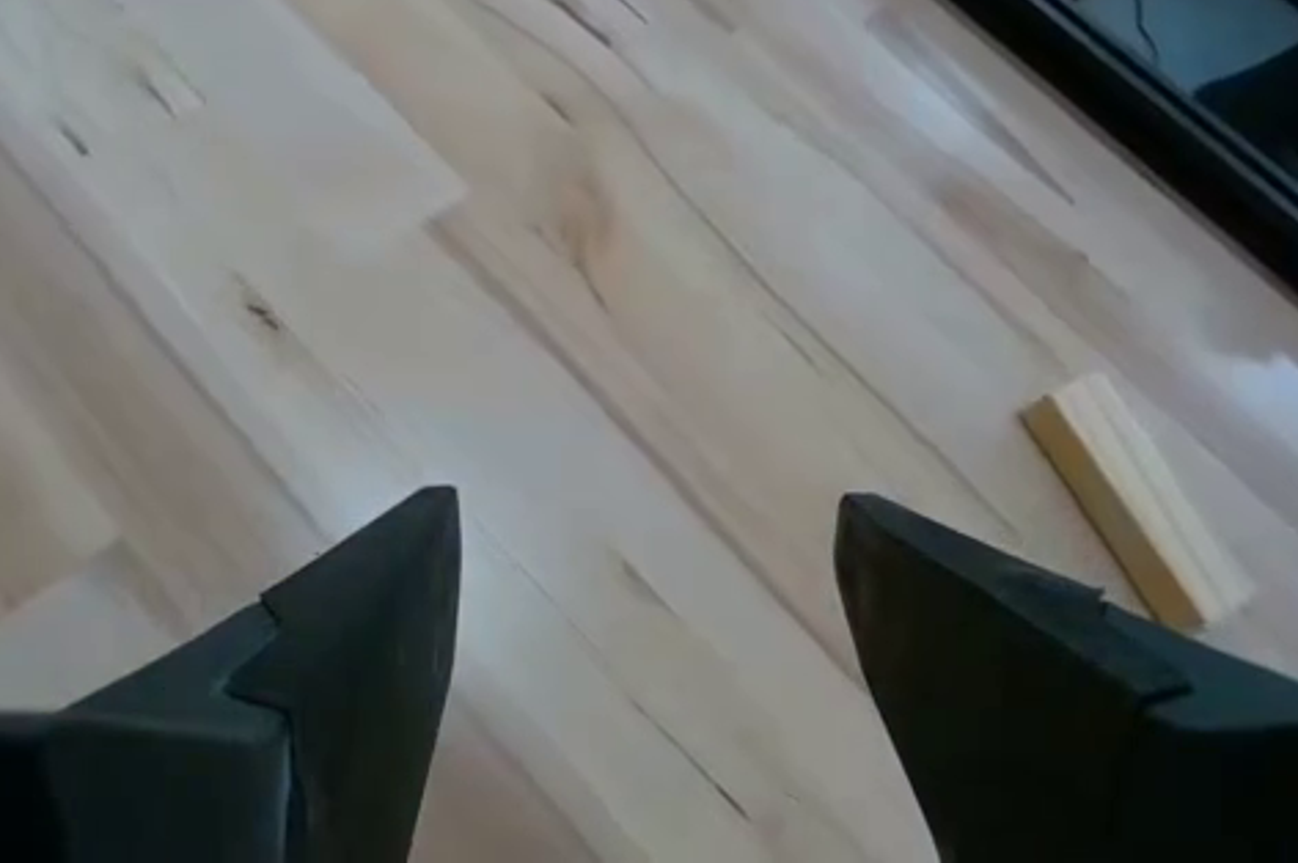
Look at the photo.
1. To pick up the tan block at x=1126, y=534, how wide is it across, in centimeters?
Something like 2.7 centimeters.
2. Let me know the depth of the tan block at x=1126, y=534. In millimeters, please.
It's roughly 257 millimeters from the lens.
